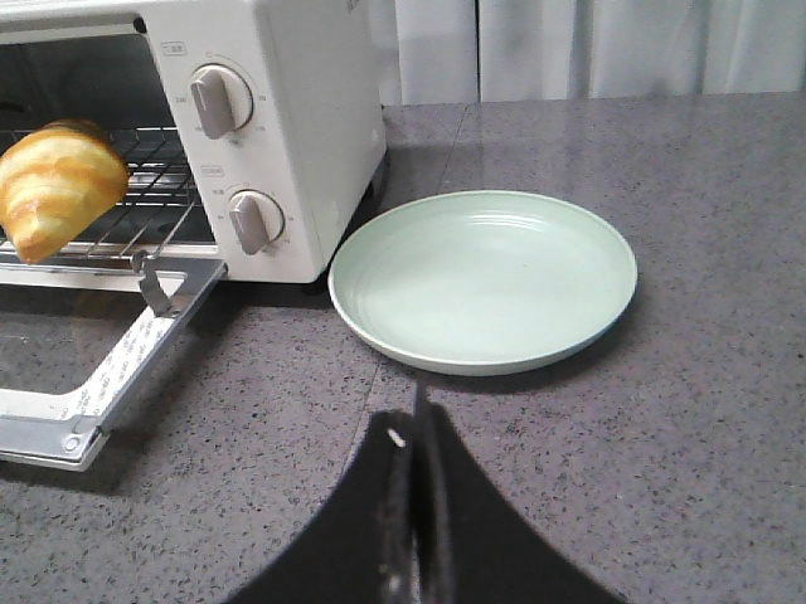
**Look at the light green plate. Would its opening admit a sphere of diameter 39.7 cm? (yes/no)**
no

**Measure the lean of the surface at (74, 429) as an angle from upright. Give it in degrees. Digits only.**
82

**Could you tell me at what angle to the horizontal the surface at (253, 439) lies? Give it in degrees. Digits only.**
0

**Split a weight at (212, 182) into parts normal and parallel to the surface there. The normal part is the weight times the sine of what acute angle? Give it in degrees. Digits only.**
2

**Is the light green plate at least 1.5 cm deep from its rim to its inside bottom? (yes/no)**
yes

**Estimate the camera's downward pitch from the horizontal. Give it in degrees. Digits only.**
37

